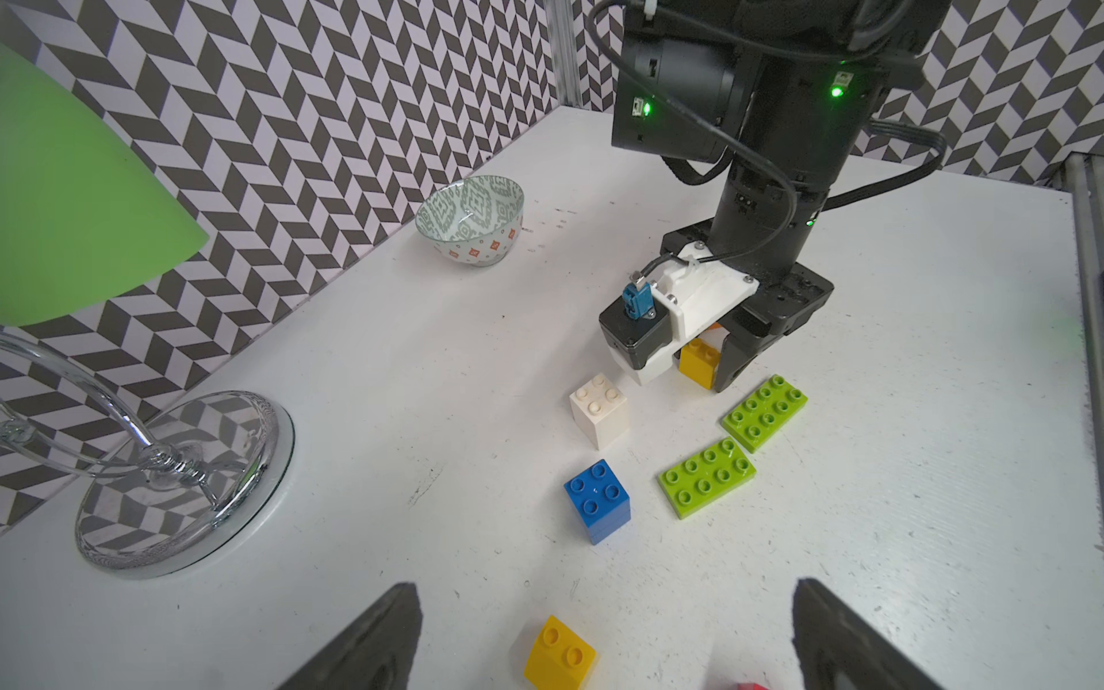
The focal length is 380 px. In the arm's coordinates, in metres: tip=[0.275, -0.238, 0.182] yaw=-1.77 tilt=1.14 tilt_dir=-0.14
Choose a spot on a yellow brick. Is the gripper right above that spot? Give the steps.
Yellow brick: at (561, 657)
Spot straight below the gripper: (617, 648)
Offset right in the picture ~ -0.030 m
Offset up in the picture ~ -0.005 m
Picture right, in the arm's axes = (cos(yaw), sin(yaw)) = (cos(-1.77), sin(-1.77)) = (-0.198, -0.980)
Picture up, in the arm's axes = (-sin(yaw), cos(yaw)) = (0.980, -0.198)
Move = offset right * picture right + offset up * picture up = -0.030 * (-0.198, -0.980) + (-0.005) * (0.980, -0.198) = (0.001, 0.030) m
Target = tip + move = (0.275, -0.238) + (0.001, 0.030) = (0.276, -0.208) m
Distance to move = sqrt(0.001**2 + 0.030**2) = 0.030 m
Lined up (within 0.02 m)? 0.030 >= 0.02, so no
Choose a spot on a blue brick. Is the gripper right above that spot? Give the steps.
Blue brick: at (595, 492)
Spot straight below the gripper: (617, 648)
Offset right in the picture ~ -0.007 m
Offset up in the picture ~ 0.073 m
Picture right, in the arm's axes = (cos(yaw), sin(yaw)) = (cos(-1.77), sin(-1.77)) = (-0.198, -0.980)
Picture up, in the arm's axes = (-sin(yaw), cos(yaw)) = (0.980, -0.198)
Move = offset right * picture right + offset up * picture up = -0.007 * (-0.198, -0.980) + 0.073 * (0.980, -0.198) = (0.073, -0.008) m
Target = tip + move = (0.275, -0.238) + (0.073, -0.008) = (0.348, -0.246) m
Distance to move = sqrt(0.073**2 + (-0.008)**2) = 0.073 m
Lined up (within 0.02 m)? 0.073 >= 0.02, so no
